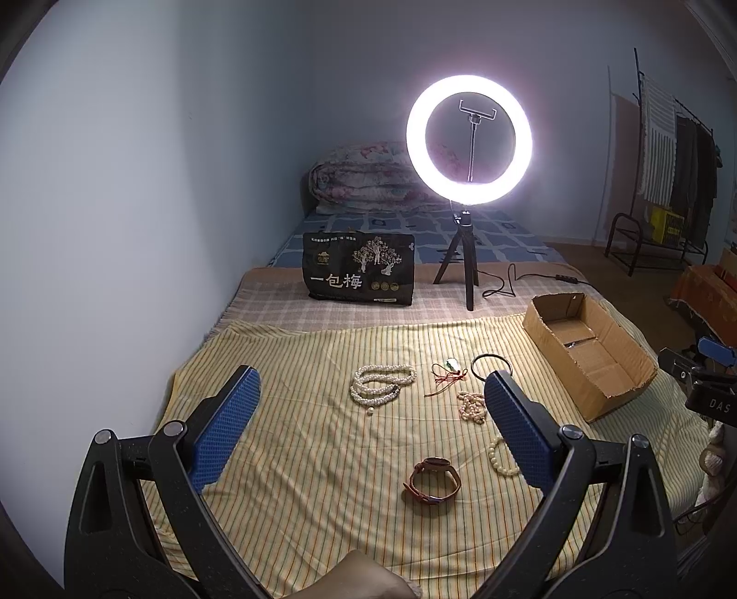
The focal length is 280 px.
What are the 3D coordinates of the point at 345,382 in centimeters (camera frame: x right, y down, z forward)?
(-3.5, 14.0, 41.6)

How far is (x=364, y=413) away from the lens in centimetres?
36.7

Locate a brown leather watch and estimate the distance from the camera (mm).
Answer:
(432,479), 276 mm

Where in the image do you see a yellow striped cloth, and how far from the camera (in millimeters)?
(300, 438), 327 millimeters

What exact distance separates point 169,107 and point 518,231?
4.102 feet

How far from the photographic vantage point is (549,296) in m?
0.482

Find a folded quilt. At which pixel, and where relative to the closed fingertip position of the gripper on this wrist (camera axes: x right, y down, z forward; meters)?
(364, 180), offset (-0.020, -0.535, 1.095)

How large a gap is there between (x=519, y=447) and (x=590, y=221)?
248.8 cm

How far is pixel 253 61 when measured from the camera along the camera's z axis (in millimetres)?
596

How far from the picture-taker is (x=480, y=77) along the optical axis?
0.377 meters

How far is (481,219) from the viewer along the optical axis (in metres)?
1.227

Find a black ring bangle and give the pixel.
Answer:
(492, 365)

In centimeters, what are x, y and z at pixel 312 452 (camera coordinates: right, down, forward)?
(-7.1, 20.3, 31.1)

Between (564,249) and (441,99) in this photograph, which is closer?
(441,99)

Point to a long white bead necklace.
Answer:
(380, 385)

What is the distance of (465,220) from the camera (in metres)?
0.553

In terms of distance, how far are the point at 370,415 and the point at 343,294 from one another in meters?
0.296

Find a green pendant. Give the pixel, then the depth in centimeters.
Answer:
[446,376], 41.9 centimeters

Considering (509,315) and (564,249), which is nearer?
(509,315)

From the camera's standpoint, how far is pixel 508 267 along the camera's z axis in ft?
2.442

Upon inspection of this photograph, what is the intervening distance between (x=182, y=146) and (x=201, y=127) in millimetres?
85

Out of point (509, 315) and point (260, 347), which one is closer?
point (260, 347)

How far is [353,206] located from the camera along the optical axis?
1.276 m
